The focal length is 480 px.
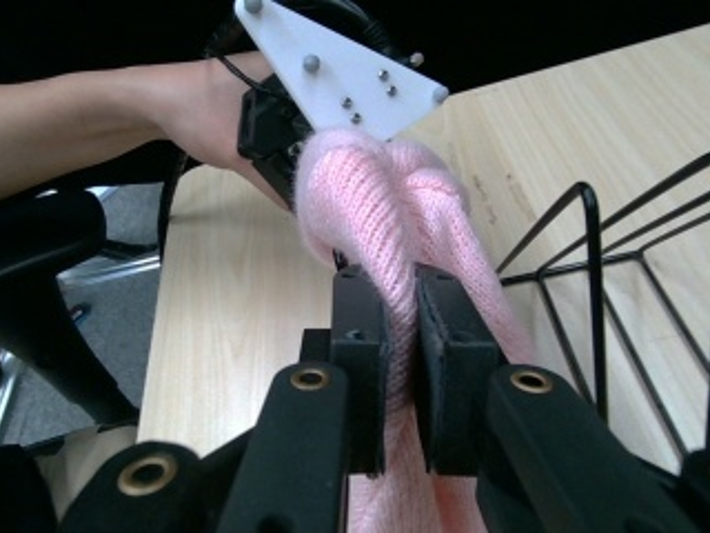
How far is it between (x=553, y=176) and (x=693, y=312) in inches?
5.11

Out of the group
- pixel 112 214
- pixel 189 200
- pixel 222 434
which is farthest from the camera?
pixel 112 214

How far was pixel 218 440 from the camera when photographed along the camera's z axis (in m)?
0.291

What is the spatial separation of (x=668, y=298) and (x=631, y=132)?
5.94 inches

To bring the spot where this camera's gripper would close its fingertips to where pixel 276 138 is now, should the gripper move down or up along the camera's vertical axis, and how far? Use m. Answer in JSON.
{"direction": "up", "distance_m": 0.068}

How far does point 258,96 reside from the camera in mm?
220

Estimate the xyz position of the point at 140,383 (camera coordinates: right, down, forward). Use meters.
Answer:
(-0.521, 0.283, 1.156)

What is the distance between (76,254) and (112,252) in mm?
1020

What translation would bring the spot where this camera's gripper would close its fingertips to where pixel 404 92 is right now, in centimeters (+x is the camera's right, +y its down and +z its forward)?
(1.5, -8.1, 9.4)

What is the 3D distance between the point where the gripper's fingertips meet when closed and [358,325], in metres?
0.030

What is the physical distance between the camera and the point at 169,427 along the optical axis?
11.92 inches

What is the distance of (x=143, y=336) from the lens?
1234mm

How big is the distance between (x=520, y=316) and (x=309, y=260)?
0.152 metres

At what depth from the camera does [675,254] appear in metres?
0.302

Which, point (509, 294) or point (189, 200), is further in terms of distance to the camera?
point (189, 200)

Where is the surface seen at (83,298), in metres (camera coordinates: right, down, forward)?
(-0.778, 0.092, 1.355)

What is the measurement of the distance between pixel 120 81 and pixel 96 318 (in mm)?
1200

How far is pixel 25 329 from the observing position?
438mm

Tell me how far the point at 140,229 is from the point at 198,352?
1233 millimetres

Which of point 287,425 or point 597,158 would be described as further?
point 597,158

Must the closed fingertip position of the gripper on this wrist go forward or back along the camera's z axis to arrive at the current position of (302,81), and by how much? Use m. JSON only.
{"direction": "forward", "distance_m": 0.078}

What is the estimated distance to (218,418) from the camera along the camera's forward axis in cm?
30.0

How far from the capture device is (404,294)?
10.1cm

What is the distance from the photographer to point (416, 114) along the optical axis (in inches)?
8.28

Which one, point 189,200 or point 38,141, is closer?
point 38,141

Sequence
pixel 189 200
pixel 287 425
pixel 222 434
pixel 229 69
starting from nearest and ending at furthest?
pixel 287 425
pixel 229 69
pixel 222 434
pixel 189 200

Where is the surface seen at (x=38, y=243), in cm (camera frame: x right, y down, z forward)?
(-25.2, -1.9, 37.6)
